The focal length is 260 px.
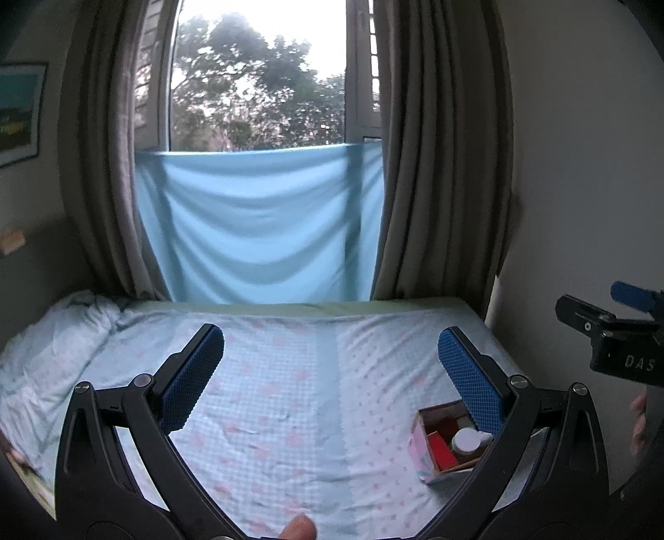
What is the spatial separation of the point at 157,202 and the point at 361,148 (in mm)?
1002

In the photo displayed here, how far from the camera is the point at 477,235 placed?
0.96m

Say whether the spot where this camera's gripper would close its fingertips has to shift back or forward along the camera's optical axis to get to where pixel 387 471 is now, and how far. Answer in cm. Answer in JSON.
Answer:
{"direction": "forward", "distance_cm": 27.7}

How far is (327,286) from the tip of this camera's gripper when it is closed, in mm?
1115

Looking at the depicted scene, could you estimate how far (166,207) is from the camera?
103.6cm

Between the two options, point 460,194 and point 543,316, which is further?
point 460,194

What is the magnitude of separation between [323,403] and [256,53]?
1.38 m

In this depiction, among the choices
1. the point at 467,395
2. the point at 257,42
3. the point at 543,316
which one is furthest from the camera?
the point at 257,42

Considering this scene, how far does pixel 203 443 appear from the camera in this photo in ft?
1.45

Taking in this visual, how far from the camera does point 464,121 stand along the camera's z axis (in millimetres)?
800

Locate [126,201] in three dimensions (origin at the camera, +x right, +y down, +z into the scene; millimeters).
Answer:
(-850, -224, 782)

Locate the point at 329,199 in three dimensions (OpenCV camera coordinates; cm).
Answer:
(-1.7, -24.3, 109.6)

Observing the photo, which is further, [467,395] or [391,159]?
[391,159]

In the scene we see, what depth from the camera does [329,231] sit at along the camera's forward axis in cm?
114.7

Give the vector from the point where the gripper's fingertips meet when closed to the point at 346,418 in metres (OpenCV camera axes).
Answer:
(0.034, 0.376, 0.422)

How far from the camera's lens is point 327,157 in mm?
1038

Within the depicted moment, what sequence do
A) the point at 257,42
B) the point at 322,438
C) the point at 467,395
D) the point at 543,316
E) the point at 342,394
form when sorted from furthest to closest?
the point at 257,42 → the point at 543,316 → the point at 342,394 → the point at 322,438 → the point at 467,395

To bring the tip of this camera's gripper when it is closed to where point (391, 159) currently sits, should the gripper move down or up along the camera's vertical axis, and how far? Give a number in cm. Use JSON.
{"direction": "up", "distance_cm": 38.5}

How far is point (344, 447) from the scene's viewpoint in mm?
476

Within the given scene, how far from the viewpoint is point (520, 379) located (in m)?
0.07

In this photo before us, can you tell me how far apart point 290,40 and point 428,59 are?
0.62 metres

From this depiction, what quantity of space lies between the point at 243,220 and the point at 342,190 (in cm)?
45.7

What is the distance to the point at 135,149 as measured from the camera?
0.91 m

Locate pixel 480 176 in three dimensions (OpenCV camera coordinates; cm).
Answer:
(59.7, -32.0, 88.1)

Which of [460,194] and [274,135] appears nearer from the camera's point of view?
[460,194]

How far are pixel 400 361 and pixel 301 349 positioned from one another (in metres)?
0.31

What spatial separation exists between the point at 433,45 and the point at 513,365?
3.868ft
